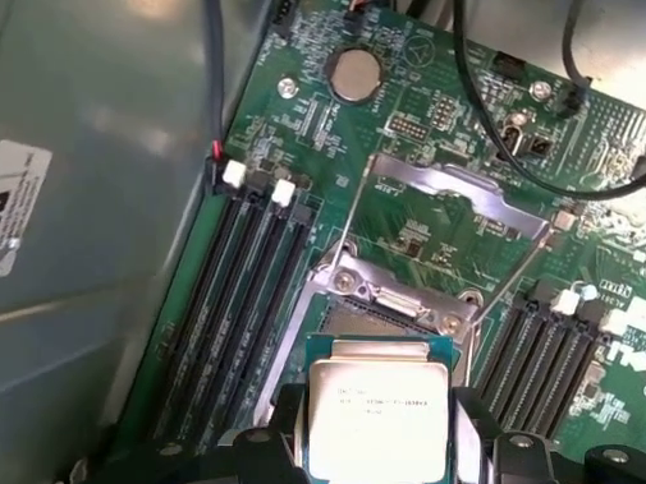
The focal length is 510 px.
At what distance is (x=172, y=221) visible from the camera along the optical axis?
0.202 m

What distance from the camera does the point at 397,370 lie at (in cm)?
13.9

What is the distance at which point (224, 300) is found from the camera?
212 mm

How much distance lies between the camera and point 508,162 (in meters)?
0.201

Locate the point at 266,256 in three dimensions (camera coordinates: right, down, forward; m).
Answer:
(-0.023, 0.006, 0.209)

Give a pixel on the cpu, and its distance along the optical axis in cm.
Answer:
(380,420), 13.8 cm

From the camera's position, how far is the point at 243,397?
218 mm

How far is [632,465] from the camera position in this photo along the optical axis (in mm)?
92

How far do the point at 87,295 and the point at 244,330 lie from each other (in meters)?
0.073

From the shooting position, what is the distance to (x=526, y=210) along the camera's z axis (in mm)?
204

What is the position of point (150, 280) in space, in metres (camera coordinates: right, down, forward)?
(-0.069, 0.015, 0.203)

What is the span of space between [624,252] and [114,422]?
232 millimetres

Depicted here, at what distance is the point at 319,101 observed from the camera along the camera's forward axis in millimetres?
211

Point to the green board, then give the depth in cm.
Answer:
[443,115], 20.6 cm

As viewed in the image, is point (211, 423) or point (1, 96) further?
point (211, 423)

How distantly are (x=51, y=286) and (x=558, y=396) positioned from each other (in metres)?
0.189

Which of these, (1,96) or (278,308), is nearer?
(1,96)

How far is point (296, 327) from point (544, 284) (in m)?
0.101

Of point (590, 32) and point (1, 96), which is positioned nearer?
point (1, 96)
